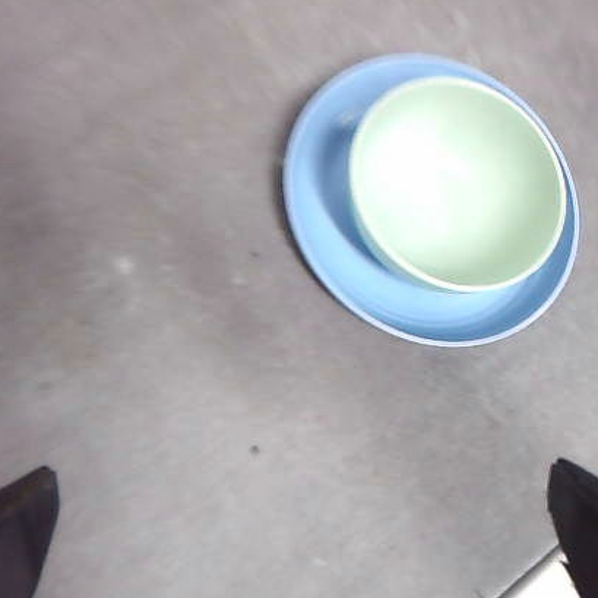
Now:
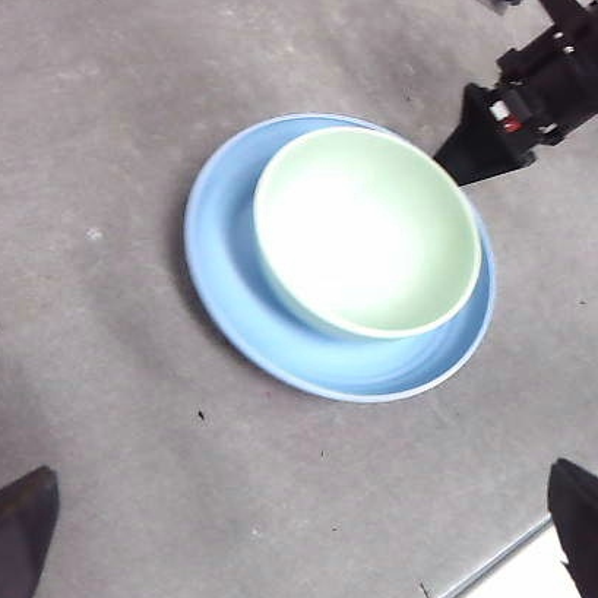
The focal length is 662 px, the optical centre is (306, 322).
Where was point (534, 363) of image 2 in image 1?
[591, 339]
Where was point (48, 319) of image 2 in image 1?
[95, 372]
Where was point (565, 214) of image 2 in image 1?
out of view
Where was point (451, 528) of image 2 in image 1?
[504, 531]
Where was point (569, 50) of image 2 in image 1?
moved
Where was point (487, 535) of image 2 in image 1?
[540, 534]
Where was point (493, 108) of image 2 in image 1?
moved
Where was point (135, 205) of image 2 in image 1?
[162, 224]
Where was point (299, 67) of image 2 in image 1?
[322, 3]
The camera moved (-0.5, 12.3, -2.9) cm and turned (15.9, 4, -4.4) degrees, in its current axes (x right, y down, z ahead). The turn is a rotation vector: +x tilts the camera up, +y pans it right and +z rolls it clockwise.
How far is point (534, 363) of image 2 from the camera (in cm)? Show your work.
In image 1: (591, 339)
Lens distortion: small
Without the rotation = (591, 339) rotated by (-15.9, -4, 4.4) degrees = (541, 547)
Shift in y = 547 - 363 = 184 px
Pixels from centre = 547 - 322 = 225 px
Depth = (focal length * move down - pixels from centre * move ahead) / shift = (662 * 12.3 - 225 * (-2.9)) / 184 = (8142.6 - (-652.5)) / 184 = 8795.1 / 184 = 47.8 cm
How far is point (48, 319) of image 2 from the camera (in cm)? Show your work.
In image 1: (95, 372)
Lens distortion: small
Without the rotation = (95, 372) rotated by (-15.9, -4, 4.4) degrees = (17, 549)
Shift in y = 549 - 319 = 230 px
Pixels from centre = 549 - 322 = 227 px
Depth = (focal length * move down - pixels from centre * move ahead) / shift = (662 * 12.3 - 227 * (-2.9)) / 230 = (8142.6 - (-658.3)) / 230 = 8800.9 / 230 = 38.3 cm
